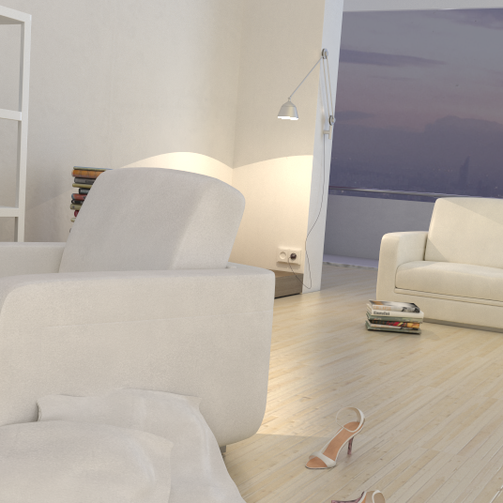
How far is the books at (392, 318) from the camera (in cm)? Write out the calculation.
Endpoints: (367, 317), (423, 318)
Physical size ~ 35.0 cm
Apparent size = sqrt((423 - 367)**2 + (318 - 317)**2) = 56 px
Focal length ~ 830 px
Depth = focal length * physical size / apparent size = 830 * 35.0 / 56 = 518.8 cm
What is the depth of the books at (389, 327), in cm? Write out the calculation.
Endpoints: (365, 324), (420, 328)
Physical size ~ 34.5 cm
Apparent size = sqrt((420 - 365)**2 + (328 - 324)**2) = 55 px
Depth = focal length * physical size / apparent size = 830 * 34.5 / 55 = 520.6 cm
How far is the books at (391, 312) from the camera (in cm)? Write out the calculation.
Endpoints: (366, 311), (424, 313)
Physical size ~ 35.7 cm
Apparent size = sqrt((424 - 366)**2 + (313 - 311)**2) = 58 px
Depth = focal length * physical size / apparent size = 830 * 35.7 / 58 = 510.9 cm
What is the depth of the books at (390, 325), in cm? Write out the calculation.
Endpoints: (365, 323), (420, 328)
Physical size ~ 34.1 cm
Apparent size = sqrt((420 - 365)**2 + (328 - 323)**2) = 55 px
Depth = focal length * physical size / apparent size = 830 * 34.1 / 55 = 514.6 cm
